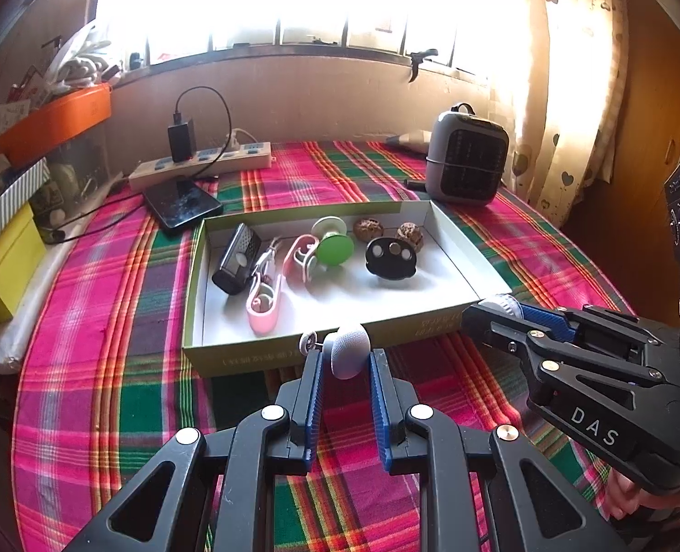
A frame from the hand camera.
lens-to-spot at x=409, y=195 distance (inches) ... 15.0
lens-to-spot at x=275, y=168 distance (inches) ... 16.8
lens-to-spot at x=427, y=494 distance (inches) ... 1.9
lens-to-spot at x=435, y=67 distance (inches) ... 20.4
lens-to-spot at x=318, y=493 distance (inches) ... 4.8
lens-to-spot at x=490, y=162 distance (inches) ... 13.0
